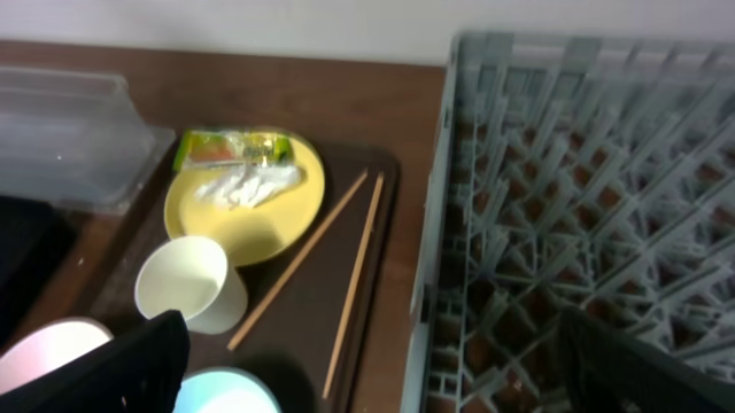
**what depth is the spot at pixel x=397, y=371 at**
Somewhere near 32.9 centimetres.

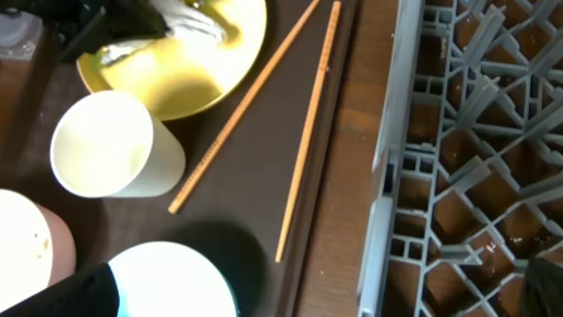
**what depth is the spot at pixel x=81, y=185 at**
Somewhere near 29.6 centimetres.

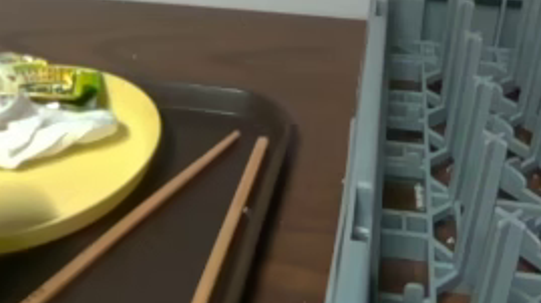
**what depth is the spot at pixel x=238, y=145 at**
Somewhere near 42.8 centimetres.

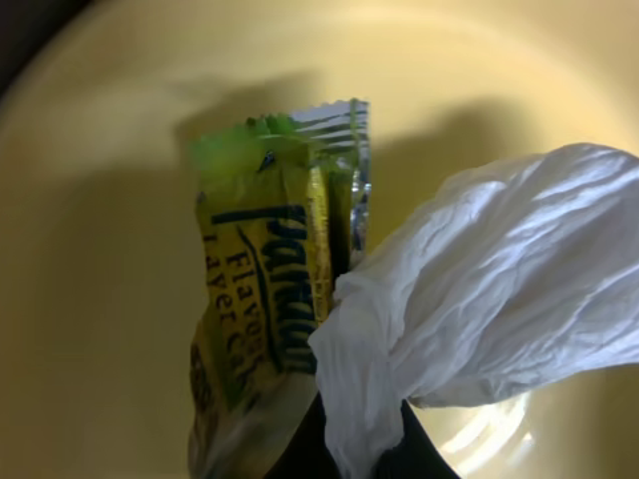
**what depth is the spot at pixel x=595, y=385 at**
Somewhere near 10.4 centimetres.

